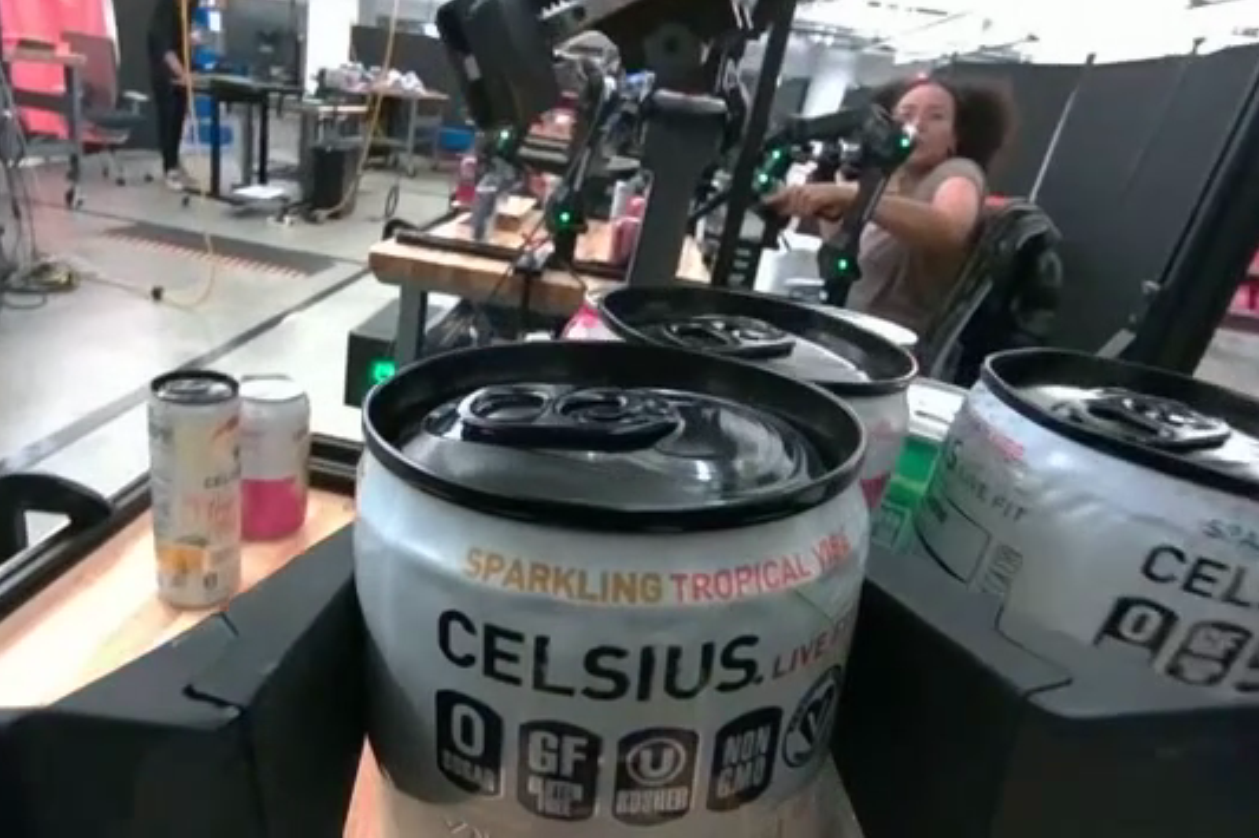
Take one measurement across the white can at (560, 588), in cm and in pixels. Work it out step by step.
Actual size ≈ 5.0 cm
Edge pixels: (357, 588), (860, 588)
Size in pixels = 860 − 357 = 503 px
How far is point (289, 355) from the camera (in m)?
3.34
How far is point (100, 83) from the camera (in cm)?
533.5
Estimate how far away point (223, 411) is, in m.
0.48
